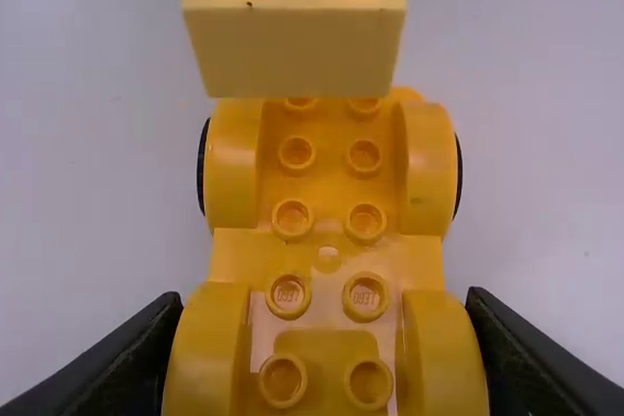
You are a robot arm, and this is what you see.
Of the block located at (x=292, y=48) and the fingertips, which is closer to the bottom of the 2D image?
The fingertips are closer to the bottom edge than the block located at (x=292, y=48).
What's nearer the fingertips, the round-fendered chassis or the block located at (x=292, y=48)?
The closer one is the round-fendered chassis.
